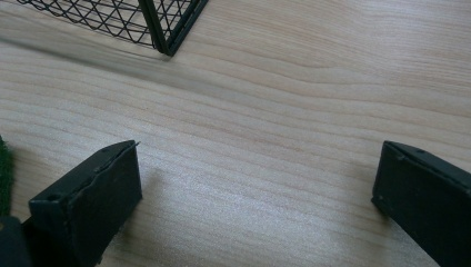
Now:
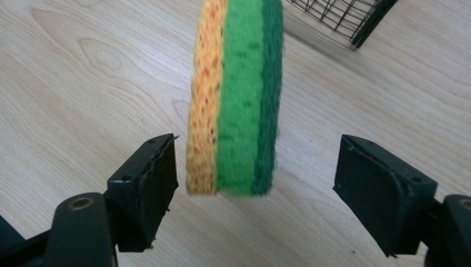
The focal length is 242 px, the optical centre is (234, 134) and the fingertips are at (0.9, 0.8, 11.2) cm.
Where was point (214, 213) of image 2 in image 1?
out of view
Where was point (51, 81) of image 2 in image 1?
out of view
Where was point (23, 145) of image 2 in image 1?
out of view
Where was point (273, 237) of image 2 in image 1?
out of view
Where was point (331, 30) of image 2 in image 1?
[134, 44]
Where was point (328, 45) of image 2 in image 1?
[131, 61]
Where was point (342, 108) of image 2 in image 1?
[158, 140]
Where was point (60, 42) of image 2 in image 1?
out of view
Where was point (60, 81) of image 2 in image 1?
out of view
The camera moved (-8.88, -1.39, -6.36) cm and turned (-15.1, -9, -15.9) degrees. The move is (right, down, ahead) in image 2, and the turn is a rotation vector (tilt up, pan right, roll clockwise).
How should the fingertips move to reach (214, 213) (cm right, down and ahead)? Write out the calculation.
Match in image 1: out of view, so can't triangulate
Estimated depth ≈ 16.1 cm
Right of the camera = (x - centre x) × depth / focal length = (214 - 234) × 16.1 / 242 = -1.3 cm
Down from the camera = (y - centre y) × depth / focal length = (213 - 134) × 16.1 / 242 = 5.3 cm
From the fingertips = (right, down, depth) - fingertips = (-1.3, 5.3, 16.1) - (0.9, 0.8, 11.2) = (-2.2, 4.5, 4.9) cm
Between the fingers? no
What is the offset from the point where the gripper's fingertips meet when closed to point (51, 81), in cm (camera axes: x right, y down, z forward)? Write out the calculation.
Match in image 1: out of view, so can't triangulate
Estimated depth ≈ 19.0 cm
Right of the camera = (x - centre x) × depth / focal length = (51 - 234) × 19.0 / 242 = -14.4 cm
Down from the camera = (y - centre y) × depth / focal length = (81 - 134) × 19.0 / 242 = -4.2 cm
From the fingertips = (right, down, depth) - fingertips = (-14.4, -4.2, 19.0) - (0.9, 0.8, 11.2) = (-15.3, -5.0, 7.8) cm
Between the fingers? no
